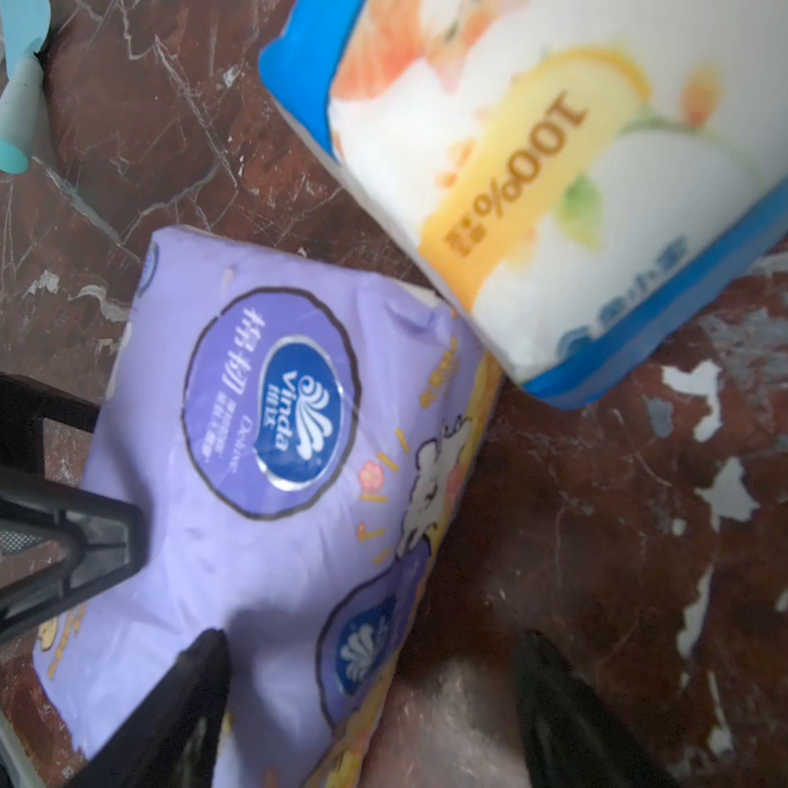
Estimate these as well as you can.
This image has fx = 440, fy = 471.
In the tool frame, the up-or-down offset from the tool line to the colourful printed pack at (x=296, y=412) is 5 centimetres up.
The z-distance from the camera to the colourful printed pack at (x=296, y=412) is 9 centimetres.
